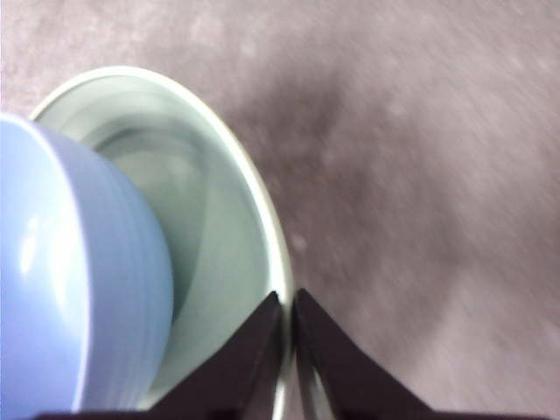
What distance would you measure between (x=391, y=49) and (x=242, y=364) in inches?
7.85

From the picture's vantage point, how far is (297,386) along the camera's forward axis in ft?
0.601

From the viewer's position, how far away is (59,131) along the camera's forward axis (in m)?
0.203

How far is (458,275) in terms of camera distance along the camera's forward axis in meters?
0.179

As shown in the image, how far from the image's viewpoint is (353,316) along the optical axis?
7.78 inches

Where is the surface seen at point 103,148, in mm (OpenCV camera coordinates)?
(-98, -32, 212)

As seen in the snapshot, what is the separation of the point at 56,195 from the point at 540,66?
24.0 cm

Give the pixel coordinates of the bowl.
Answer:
(79, 272)

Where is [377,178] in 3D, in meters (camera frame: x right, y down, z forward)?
(0.048, -0.016, 0.208)

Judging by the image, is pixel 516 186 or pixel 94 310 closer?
pixel 94 310

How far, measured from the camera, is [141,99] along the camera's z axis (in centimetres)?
18.4

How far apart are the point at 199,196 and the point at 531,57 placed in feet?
0.559

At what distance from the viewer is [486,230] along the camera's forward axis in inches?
6.98

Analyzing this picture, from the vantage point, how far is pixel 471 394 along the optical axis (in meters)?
0.166

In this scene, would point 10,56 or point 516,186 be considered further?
point 10,56

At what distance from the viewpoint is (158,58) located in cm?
33.3

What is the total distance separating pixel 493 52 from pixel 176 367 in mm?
213

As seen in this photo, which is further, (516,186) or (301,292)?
(516,186)
